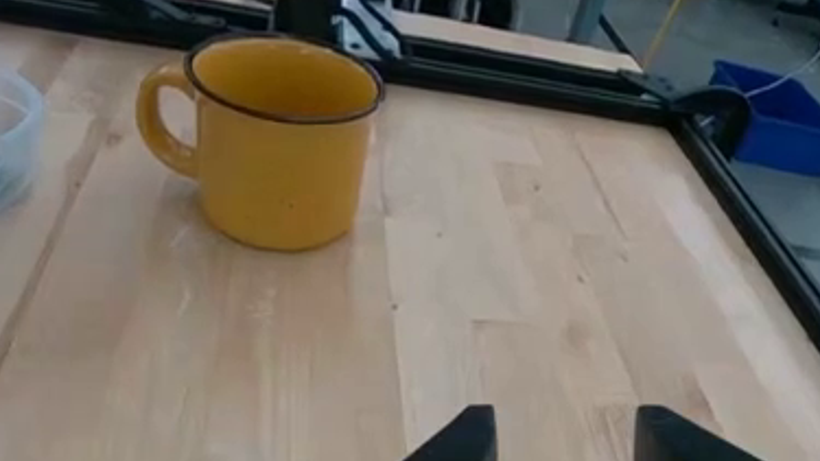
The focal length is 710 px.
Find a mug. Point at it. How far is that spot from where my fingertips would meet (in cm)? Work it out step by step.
Where the fingertips would meet: at (561, 433), depth ≈ 10.9 cm
Mug: at (276, 134), depth ≈ 37.3 cm
Ahead = object depth - fingertip depth = 37.3 - 10.9 = 26.4 cm
Right of the fingertips ≈ -12.5 cm
Down from the fingertips ≈ -11.3 cm
Straight-line distance = sqrt(ahead^2 + right^2 + down^2) = sqrt(26.4^2 + (-12.5)^2 + (-11.3)^2) = 31.3 cm
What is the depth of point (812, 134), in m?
2.730
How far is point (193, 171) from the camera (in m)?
0.446
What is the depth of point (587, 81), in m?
0.726
